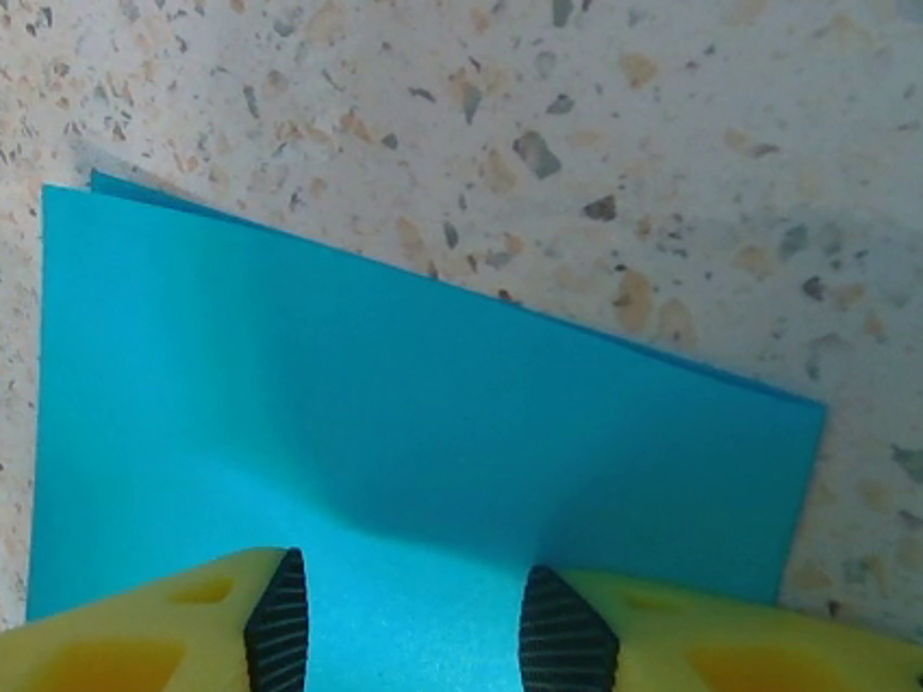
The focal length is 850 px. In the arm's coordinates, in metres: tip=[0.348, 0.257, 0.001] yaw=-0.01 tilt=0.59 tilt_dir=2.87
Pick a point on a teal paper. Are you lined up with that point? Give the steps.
Teal paper: pixel (255, 385)
Where the gripper would land: (450, 570)
Gap right in the image ~ -0.028 m
Gap up in the image ~ 0.016 m
Image right, in the arm's axes = (cos(yaw), sin(yaw)) = (cos(-0.01), sin(-0.01)) = (1.000, -0.010)
Image up, in the arm's axes = (-sin(yaw), cos(yaw)) = (0.010, 1.000)
Move = gap right * image right + gap up * image up = -0.028 * (1.000, -0.010) + 0.016 * (0.010, 1.000) = (-0.028, 0.016) m
New position = tip + move = (0.348, 0.257) + (-0.028, 0.016) = (0.320, 0.273) m
Length of the move = sqrt((-0.028)**2 + 0.016**2) = 0.032 m
Lined up (within 0.02 m)? 0.032 >= 0.02, so no
